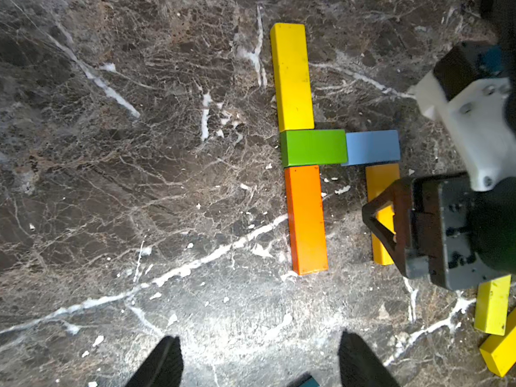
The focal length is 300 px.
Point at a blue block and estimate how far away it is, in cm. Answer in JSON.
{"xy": [372, 147], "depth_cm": 28.5}
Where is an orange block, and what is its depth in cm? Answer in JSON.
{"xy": [308, 241], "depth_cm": 26.1}
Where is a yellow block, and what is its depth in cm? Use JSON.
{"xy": [500, 349], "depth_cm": 32.0}
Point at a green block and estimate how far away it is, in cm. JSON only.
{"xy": [308, 147], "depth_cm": 26.4}
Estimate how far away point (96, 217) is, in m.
0.226
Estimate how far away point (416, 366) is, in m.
0.305
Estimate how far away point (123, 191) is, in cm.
23.2
